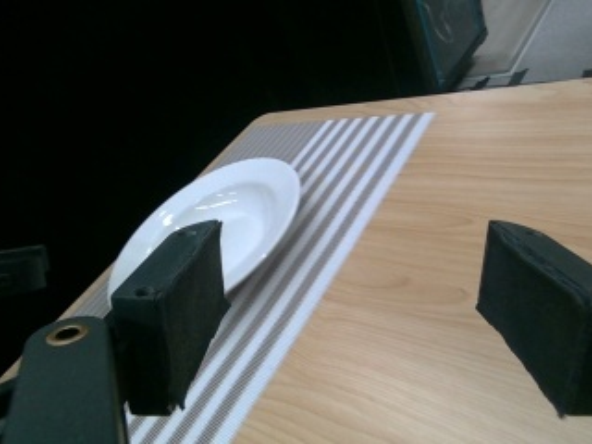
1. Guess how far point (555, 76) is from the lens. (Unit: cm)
About 138.4 centimeters from the camera.
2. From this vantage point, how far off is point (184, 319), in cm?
About 7.7 centimeters.
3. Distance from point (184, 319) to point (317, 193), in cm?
I'd say 33.8 centimeters.
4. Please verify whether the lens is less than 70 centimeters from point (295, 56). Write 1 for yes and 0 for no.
0
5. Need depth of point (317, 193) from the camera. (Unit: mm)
The depth is 409 millimeters.
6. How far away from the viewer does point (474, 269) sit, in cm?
Point (474, 269) sits about 25.9 centimeters away.
